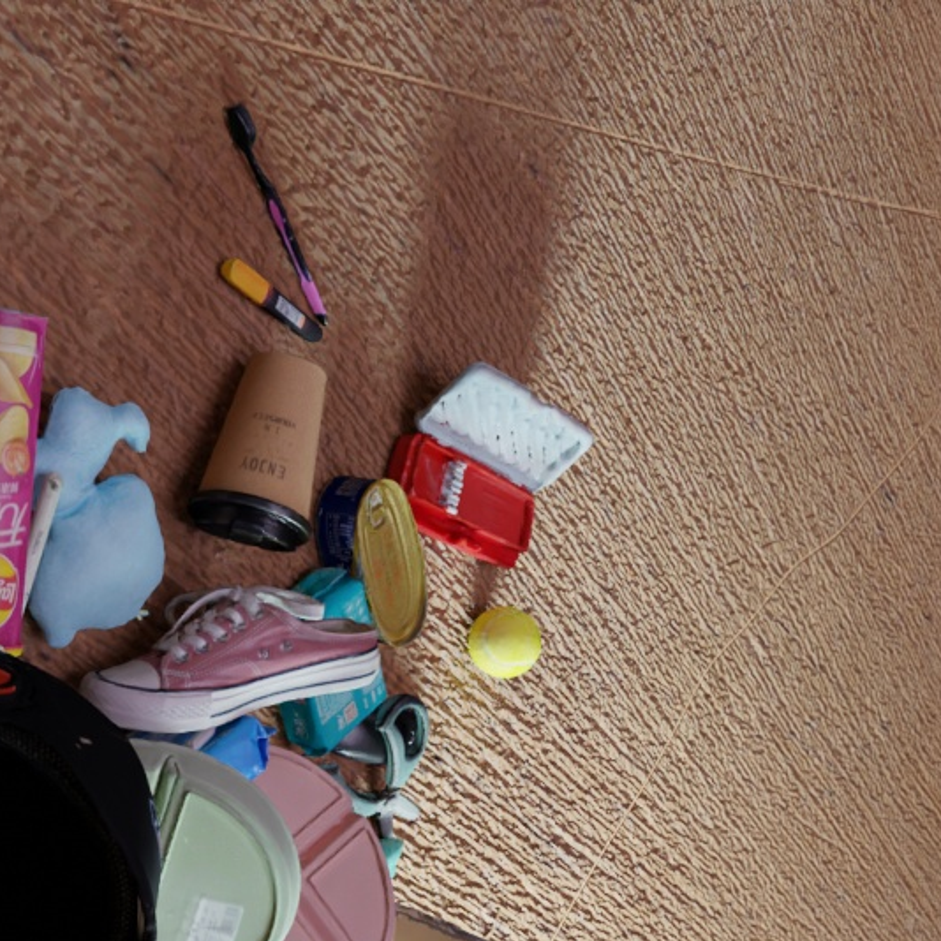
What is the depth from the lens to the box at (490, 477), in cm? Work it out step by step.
Opposite edges: (527, 388), (430, 537)
Physical size parallel to the image plane ~ 15.4 cm
Apparent size = sqrt((527 - 430)**2 + (537 - 388)**2) = 178 px
Focal length ~ 1620 px
Depth = focal length * physical size / apparent size = 1620 * 15.4 / 178 = 140.2 cm
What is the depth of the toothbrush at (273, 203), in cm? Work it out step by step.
Opposite edges: (233, 104), (317, 324)
Physical size parallel to the image plane ~ 17.5 cm
Apparent size = sqrt((317 - 233)**2 + (324 - 104)**2) = 235 px
Depth = focal length * physical size / apparent size = 1620 * 17.5 / 235 = 120.6 cm
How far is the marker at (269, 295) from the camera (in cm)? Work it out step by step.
Opposite edges: (222, 261), (319, 340)
Physical size parallel to the image plane ~ 9.4 cm
Apparent size = sqrt((319 - 222)**2 + (340 - 261)**2) = 125 px
Depth = focal length * physical size / apparent size = 1620 * 9.4 / 125 = 121.8 cm
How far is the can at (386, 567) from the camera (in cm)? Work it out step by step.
Opposite edges: (386, 478), (394, 645)
Physical size parallel to the image plane ~ 13.6 cm
Apparent size = sqrt((394 - 386)**2 + (645 - 478)**2) = 167 px
Depth = focal length * physical size / apparent size = 1620 * 13.6 / 167 = 131.9 cm
